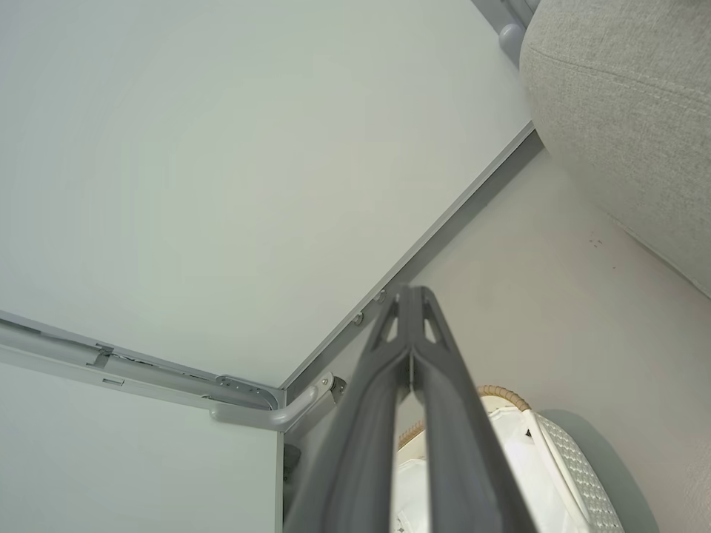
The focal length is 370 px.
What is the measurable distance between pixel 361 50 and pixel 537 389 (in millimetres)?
575

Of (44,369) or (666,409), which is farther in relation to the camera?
(44,369)

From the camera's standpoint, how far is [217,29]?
20.84 inches

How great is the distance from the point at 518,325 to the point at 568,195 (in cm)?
24.8

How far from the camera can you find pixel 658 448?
358 mm

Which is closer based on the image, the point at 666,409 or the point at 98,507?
the point at 666,409

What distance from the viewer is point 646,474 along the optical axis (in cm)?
35.8

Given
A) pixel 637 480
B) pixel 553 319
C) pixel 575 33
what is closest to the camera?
pixel 575 33

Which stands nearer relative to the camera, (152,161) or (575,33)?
(575,33)

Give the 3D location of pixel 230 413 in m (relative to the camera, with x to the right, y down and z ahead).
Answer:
(-0.276, 0.329, 0.843)

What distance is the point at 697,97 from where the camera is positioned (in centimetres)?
16.8

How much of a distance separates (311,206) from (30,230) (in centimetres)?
49.3

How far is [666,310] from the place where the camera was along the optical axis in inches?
15.92

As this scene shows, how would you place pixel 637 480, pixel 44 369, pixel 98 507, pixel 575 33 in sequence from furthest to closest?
pixel 44 369 → pixel 98 507 → pixel 637 480 → pixel 575 33

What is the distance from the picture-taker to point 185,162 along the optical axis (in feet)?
2.103

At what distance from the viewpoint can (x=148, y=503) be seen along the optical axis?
2.138ft

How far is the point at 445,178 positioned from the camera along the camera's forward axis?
692 mm

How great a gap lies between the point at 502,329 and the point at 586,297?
14.8 centimetres

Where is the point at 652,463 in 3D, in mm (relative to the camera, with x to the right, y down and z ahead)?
(327, 218, 357)

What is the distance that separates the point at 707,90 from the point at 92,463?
0.896m

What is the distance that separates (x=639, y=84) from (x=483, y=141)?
469 mm

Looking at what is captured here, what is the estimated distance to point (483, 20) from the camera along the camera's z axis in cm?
53.6

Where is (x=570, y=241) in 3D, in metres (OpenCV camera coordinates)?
(0.354, -0.041, 0.561)
